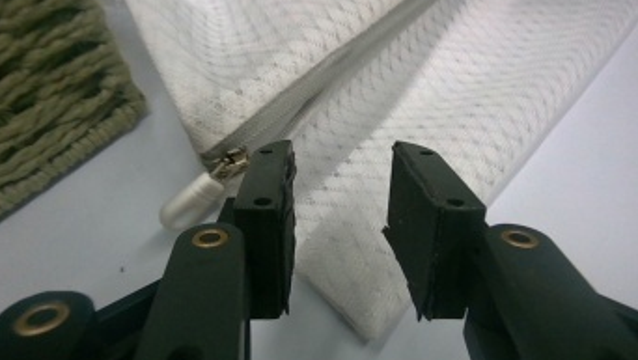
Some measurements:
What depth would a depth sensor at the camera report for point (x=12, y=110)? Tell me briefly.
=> The depth is 0.109 meters.
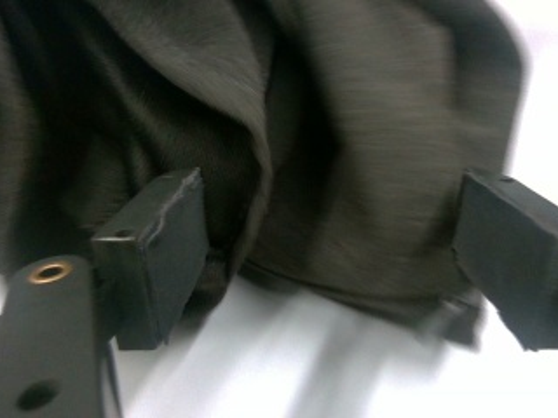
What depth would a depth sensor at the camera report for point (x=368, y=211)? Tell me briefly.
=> The depth is 0.109 meters.
